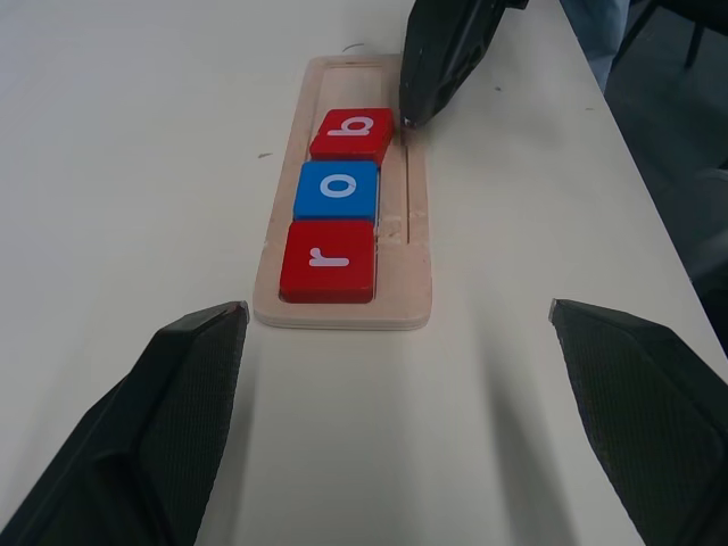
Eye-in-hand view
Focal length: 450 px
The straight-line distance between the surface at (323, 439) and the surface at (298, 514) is 20 mm.
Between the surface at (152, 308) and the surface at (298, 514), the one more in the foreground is the surface at (298, 514).
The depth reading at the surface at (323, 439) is 129 mm.
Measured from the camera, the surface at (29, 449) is 131 mm away.
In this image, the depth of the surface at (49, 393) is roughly 141 mm.
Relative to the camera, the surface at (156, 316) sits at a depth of 156 mm.
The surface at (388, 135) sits 198 mm from the camera.
